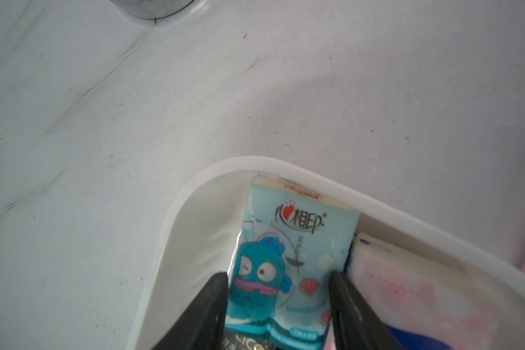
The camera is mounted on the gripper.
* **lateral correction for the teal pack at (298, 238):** 0.7 centimeters to the right.
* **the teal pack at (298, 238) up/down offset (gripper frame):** 2.2 centimeters up.
